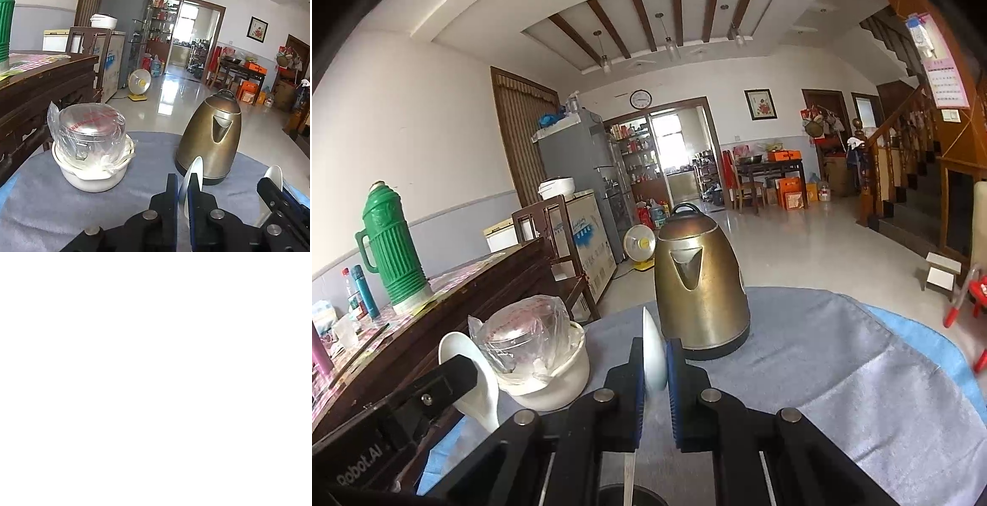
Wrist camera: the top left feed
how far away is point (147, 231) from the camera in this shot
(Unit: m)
~0.074 metres.
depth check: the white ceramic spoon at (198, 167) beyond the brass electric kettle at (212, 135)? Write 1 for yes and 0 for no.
0
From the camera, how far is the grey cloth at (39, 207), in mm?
~294 millimetres.
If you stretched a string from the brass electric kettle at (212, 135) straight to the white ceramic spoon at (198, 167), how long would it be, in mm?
~288 millimetres.
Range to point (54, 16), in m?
~1.502 metres.
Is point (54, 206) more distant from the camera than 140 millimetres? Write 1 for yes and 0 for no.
1
